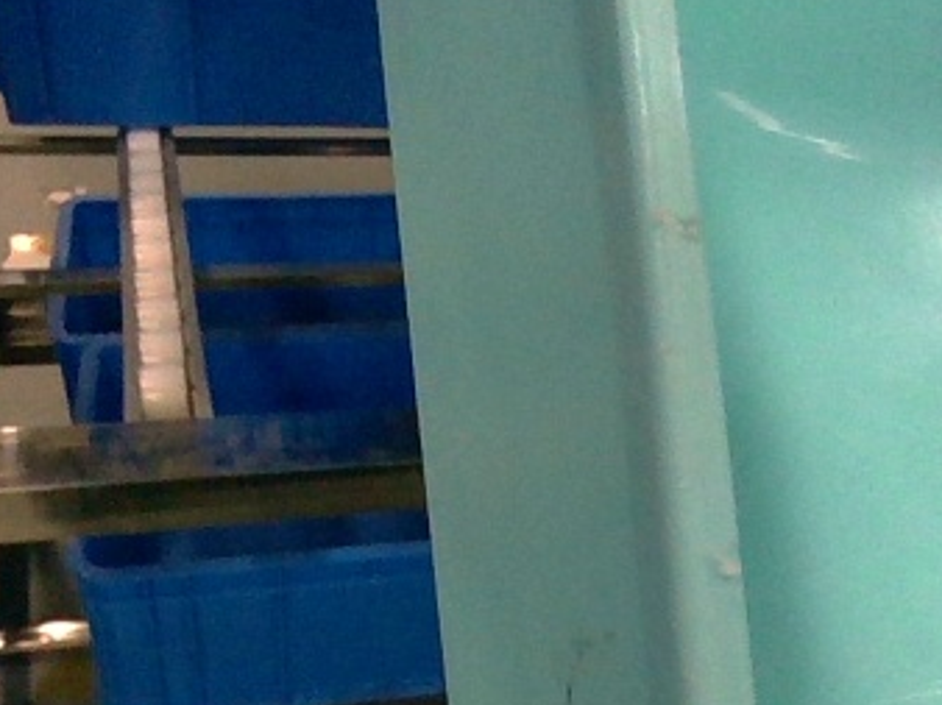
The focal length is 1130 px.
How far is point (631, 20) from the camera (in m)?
0.06
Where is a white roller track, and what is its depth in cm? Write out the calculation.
Pixel: (157, 277)
Opposite edges: (121, 275), (190, 273)
Apparent size = sqrt((190 - 121)^2 + (275 - 273)^2) = 69 px
Physical size: about 3.8 cm
Depth = focal length * physical size / apparent size = 1130 * 3.8 / 69 = 62.2 cm
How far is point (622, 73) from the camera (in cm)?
6.4
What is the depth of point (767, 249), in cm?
18.5
